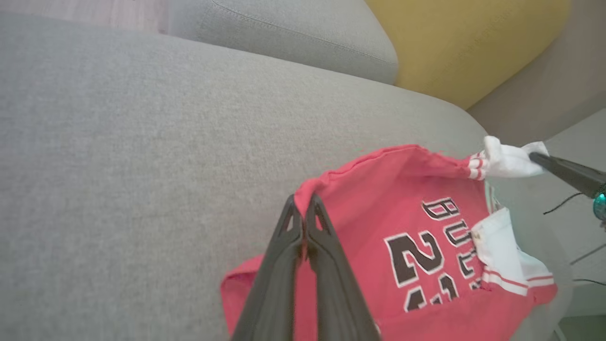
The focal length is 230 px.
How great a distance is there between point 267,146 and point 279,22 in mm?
370

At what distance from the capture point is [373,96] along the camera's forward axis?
367mm

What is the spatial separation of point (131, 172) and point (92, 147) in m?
0.03

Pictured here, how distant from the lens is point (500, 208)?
1.132ft

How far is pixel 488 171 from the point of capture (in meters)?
0.27

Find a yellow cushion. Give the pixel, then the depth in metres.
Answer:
(473,38), 0.556 metres

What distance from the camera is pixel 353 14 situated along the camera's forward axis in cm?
60.4

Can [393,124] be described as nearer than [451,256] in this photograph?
No

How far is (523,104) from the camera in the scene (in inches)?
27.75

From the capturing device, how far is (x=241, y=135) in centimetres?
21.1

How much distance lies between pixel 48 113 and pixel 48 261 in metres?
0.11

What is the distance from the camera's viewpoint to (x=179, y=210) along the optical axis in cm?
15.8

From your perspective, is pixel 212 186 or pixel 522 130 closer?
pixel 212 186

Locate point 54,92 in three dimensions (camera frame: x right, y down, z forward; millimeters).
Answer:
(-186, -67, 162)

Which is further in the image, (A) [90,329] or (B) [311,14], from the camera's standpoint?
(B) [311,14]

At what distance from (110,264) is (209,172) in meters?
0.08

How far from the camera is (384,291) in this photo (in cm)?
19.5

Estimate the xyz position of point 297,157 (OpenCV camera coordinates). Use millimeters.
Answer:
(-5, -23, 226)
